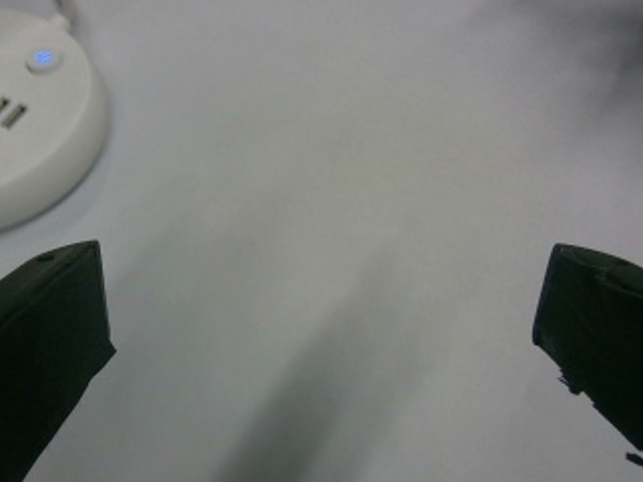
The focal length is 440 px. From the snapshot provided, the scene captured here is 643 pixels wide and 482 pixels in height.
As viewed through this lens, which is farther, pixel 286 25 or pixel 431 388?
pixel 286 25

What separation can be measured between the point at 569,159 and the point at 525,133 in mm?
26

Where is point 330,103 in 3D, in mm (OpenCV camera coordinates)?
(4, -75, 240)

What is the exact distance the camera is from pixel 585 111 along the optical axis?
265 millimetres

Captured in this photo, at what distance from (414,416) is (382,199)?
0.322ft

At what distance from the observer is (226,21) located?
0.849 ft

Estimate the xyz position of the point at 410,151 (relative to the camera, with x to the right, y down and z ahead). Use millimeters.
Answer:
(46, -46, 232)

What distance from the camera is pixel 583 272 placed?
0.079 metres

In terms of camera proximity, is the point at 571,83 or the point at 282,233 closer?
the point at 282,233

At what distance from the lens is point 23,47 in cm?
18.7

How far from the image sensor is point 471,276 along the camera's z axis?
20.3 cm

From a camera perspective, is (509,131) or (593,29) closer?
(509,131)

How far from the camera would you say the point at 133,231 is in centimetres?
18.6

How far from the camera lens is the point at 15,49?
185mm

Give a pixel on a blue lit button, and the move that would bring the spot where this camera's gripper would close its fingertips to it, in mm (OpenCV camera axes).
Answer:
[41,59], offset (-125, -90, 71)

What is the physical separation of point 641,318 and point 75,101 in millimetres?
202

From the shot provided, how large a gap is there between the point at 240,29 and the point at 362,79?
80mm

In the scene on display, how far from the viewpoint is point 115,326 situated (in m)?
0.166
